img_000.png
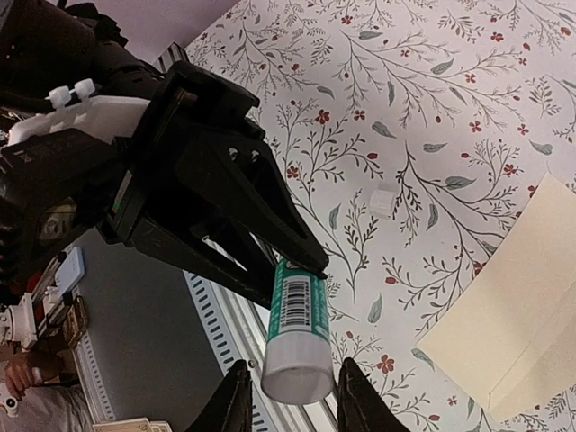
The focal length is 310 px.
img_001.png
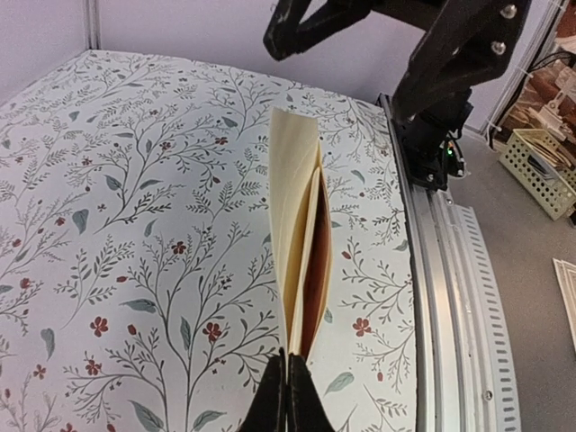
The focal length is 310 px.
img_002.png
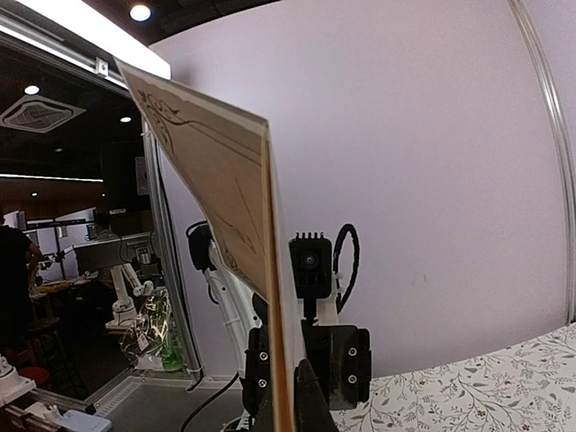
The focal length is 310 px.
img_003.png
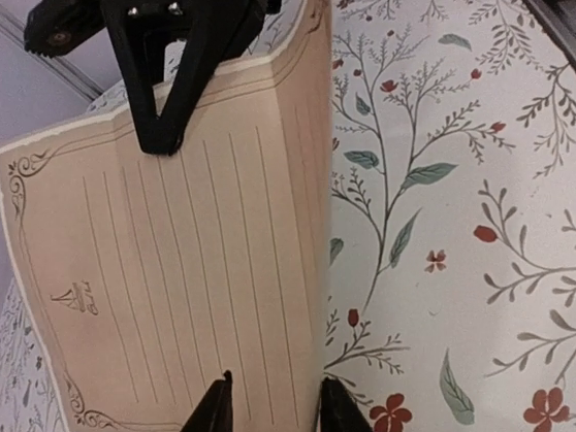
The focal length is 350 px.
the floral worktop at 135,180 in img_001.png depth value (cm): 32.3
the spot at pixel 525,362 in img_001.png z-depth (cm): 25.0
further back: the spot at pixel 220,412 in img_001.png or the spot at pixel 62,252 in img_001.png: spot at pixel 62,252 in img_001.png
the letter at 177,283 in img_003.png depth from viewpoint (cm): 15.2
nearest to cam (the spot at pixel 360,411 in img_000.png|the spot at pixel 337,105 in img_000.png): spot at pixel 360,411 in img_000.png
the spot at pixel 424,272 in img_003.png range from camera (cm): 14.6
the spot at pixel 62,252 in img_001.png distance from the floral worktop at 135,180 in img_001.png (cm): 11.9
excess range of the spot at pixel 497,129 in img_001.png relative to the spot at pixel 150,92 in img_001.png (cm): 14.7
